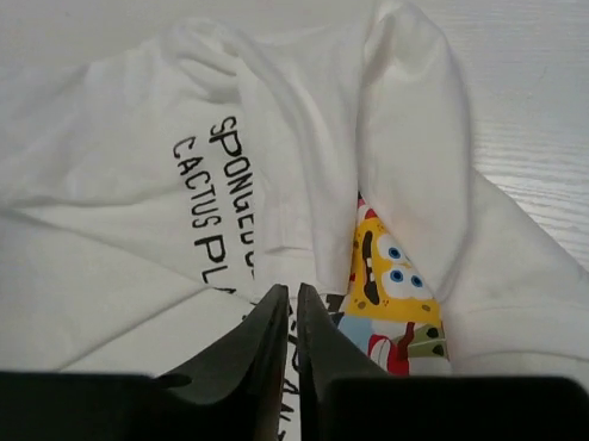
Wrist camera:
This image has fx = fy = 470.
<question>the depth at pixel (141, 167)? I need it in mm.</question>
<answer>375 mm</answer>
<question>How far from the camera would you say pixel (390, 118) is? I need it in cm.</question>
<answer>29.7 cm</answer>
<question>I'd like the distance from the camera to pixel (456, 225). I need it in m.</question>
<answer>0.272 m</answer>
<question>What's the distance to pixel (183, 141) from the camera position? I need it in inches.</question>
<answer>14.2 in</answer>
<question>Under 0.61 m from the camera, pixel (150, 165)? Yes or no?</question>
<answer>yes</answer>
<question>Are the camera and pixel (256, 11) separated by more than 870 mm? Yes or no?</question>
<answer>no</answer>
